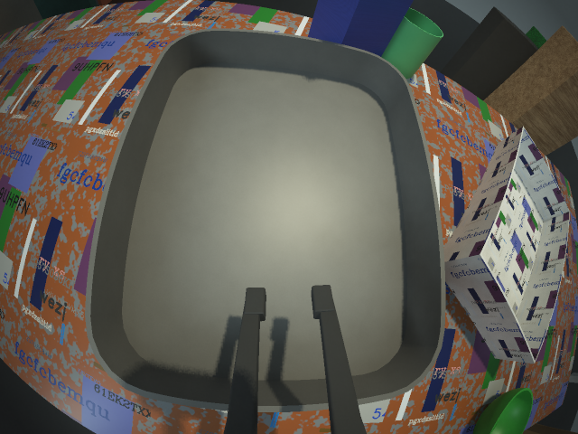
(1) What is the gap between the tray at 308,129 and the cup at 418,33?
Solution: 57mm
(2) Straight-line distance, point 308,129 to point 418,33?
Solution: 178mm
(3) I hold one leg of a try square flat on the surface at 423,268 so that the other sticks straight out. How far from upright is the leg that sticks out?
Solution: 90°
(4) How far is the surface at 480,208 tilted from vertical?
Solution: 0°
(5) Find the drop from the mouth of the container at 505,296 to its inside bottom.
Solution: 55mm
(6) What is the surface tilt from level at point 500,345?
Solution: 90°
